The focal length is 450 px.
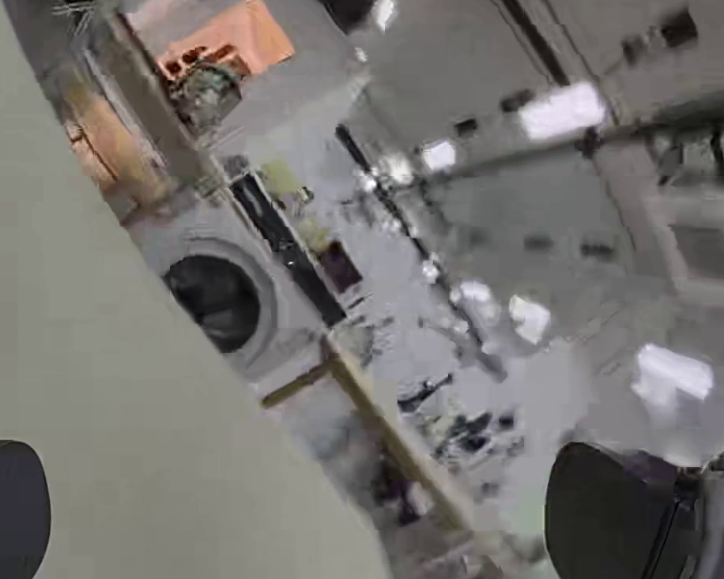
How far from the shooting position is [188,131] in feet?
4.80

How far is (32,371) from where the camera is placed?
352 millimetres

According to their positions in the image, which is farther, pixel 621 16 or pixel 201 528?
pixel 621 16

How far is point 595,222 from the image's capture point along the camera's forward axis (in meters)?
7.30

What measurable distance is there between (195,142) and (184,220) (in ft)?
1.14

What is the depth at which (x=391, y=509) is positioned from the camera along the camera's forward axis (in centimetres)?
402.5

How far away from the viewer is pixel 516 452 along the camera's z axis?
258.98 inches

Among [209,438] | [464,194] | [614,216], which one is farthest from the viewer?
[464,194]

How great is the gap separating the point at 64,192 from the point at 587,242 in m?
8.86

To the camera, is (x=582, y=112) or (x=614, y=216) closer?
(x=582, y=112)

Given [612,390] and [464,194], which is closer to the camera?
[612,390]

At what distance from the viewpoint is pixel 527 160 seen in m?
5.18

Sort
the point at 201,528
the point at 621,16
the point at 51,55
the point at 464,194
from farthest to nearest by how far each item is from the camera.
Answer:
the point at 464,194 → the point at 621,16 → the point at 51,55 → the point at 201,528

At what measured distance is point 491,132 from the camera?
8.40 metres

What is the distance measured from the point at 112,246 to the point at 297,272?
2.403ft

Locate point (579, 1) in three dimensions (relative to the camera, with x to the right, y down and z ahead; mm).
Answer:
(2744, -3260, 4244)

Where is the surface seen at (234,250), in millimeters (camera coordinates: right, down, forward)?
(-402, -119, 1374)

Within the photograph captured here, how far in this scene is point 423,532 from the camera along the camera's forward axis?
159.13 inches

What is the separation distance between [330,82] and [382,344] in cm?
496.9

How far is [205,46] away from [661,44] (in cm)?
609.2

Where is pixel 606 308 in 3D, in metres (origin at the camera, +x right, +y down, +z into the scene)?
(4.106, 0.420, 6.926)

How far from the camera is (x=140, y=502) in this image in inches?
15.46

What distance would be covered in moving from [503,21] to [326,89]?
292.7cm
